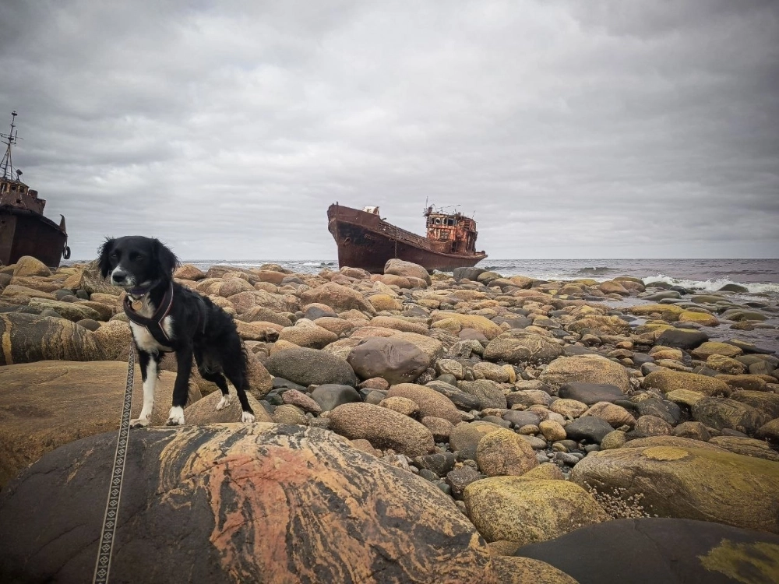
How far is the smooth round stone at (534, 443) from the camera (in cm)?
483.6
